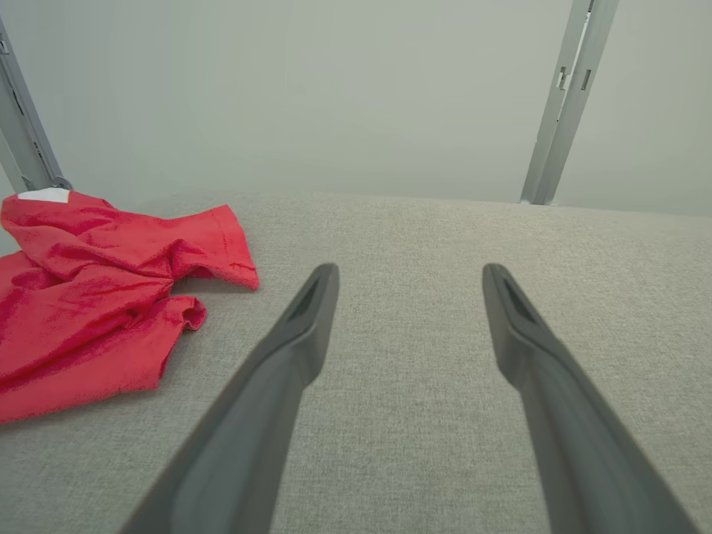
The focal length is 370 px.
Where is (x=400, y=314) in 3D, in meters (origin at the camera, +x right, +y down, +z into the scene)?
(0.034, 0.035, 0.268)

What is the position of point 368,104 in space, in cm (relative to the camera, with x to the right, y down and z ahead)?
(2.5, -30.2, 66.0)

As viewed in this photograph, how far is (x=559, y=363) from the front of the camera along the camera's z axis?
0.070 m

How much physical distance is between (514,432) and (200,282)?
9.82 inches

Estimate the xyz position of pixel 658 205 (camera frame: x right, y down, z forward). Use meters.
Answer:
(0.664, -0.134, 0.715)

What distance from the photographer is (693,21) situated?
518 mm

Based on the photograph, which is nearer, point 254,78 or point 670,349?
point 670,349

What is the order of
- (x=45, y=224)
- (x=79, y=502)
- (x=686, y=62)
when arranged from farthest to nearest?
(x=686, y=62) > (x=45, y=224) > (x=79, y=502)

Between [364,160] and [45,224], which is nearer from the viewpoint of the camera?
[45,224]

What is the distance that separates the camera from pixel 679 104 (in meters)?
0.598

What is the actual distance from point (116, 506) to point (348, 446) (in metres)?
0.112

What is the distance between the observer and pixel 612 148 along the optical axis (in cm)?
65.9

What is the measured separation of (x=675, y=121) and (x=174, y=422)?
2.959 feet

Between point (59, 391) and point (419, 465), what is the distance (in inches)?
7.80

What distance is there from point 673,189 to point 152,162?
3.602ft

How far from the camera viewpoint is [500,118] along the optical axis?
65.0 cm

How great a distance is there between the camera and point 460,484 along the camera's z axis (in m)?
0.179

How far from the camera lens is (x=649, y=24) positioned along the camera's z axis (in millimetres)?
533

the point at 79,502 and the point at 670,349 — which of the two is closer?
the point at 79,502

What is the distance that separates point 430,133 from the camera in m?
0.679

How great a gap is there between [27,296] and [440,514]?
0.282 metres

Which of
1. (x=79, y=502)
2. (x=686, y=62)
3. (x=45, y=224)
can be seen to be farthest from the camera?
(x=686, y=62)

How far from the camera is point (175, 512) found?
52mm
